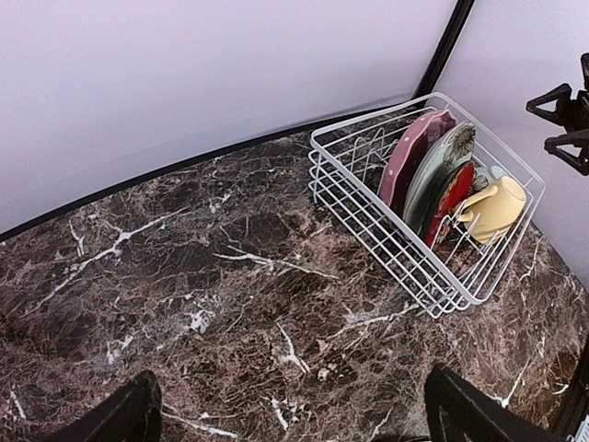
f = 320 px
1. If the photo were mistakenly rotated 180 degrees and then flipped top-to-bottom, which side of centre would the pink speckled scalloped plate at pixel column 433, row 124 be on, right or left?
left
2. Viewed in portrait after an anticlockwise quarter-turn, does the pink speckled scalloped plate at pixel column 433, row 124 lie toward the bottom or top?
top
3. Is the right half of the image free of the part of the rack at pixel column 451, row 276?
no
